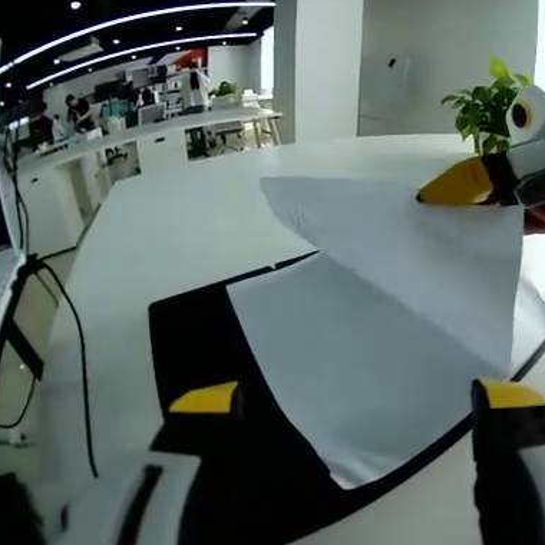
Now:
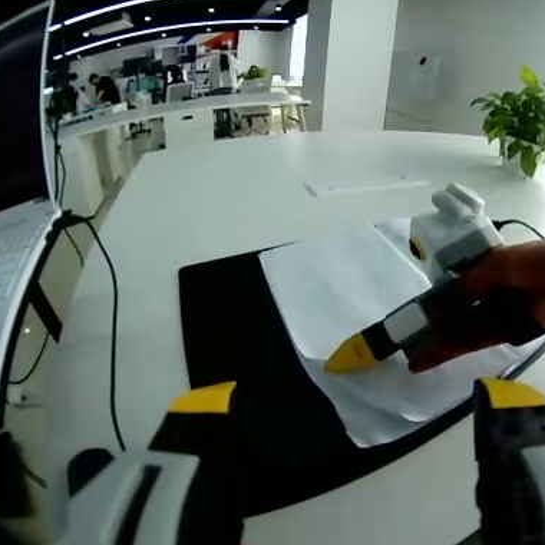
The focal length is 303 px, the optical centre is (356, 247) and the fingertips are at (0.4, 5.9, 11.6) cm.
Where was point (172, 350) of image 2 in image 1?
[147, 391]
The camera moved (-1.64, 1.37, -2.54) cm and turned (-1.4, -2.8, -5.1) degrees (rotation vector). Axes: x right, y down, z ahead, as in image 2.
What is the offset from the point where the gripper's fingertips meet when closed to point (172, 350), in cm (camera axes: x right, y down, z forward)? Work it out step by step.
In image 1: (147, 391)
Lens distortion: too large to triangulate
Depth ≈ 25.4 cm
Right of the camera ≈ -18.7 cm
Down from the camera ≈ 10.5 cm
From the fingertips = (right, down, depth) − fingertips = (-18.7, 10.5, 25.4) − (0.4, 5.9, 11.6) = (-19.1, 4.6, 13.8) cm
Between the fingers? no
